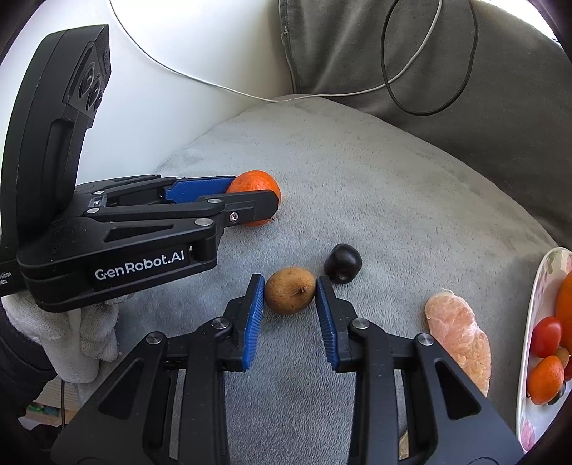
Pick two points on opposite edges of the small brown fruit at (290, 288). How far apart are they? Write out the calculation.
Actual size: about 2.6 cm
Opposite edges: (290, 267), (290, 314)
Size in pixels = 314 - 267 = 47 px
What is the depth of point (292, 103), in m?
0.281
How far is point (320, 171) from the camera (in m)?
0.190
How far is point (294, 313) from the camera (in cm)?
11.6
